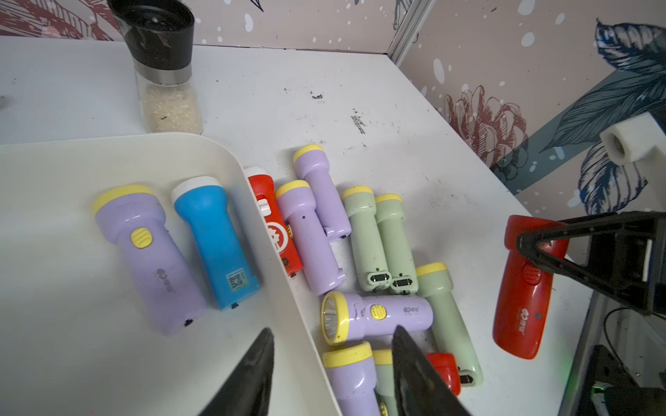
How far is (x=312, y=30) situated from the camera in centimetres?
54.3

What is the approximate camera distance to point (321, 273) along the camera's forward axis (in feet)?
0.79

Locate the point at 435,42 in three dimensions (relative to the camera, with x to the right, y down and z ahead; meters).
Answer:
(0.285, -0.411, 0.638)

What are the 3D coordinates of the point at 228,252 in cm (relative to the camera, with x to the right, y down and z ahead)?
(-9.4, 4.2, 21.3)

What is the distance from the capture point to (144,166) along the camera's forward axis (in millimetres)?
214

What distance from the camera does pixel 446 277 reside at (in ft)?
0.92

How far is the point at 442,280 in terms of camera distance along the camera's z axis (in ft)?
0.91

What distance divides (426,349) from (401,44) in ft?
2.44

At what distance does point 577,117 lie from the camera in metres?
0.47

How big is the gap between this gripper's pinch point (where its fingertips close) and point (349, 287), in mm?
187

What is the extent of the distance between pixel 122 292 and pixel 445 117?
2.481ft

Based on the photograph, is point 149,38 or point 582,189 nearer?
point 149,38

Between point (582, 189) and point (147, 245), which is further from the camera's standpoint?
point (582, 189)

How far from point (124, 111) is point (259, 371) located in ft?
1.16

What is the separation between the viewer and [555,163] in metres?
0.51

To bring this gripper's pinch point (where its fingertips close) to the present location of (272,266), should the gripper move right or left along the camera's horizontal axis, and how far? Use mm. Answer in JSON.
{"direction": "left", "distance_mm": 50}

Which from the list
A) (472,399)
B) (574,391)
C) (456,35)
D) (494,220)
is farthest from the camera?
(456,35)

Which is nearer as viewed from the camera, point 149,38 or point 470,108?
point 149,38

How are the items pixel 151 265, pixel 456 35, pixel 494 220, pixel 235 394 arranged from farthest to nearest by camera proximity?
pixel 456 35, pixel 494 220, pixel 151 265, pixel 235 394

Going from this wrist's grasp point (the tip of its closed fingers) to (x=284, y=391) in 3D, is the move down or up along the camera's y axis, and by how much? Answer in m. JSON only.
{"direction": "down", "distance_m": 0.103}

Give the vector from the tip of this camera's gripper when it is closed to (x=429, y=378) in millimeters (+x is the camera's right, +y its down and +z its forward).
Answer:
(28, -3, -28)

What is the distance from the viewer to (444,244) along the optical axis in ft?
1.22

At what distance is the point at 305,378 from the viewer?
0.18 meters

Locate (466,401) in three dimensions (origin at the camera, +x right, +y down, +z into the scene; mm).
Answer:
(149, 205, 258)

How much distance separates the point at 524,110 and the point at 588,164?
160 millimetres

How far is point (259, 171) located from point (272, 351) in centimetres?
19.7

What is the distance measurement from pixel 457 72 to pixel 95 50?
2.397ft
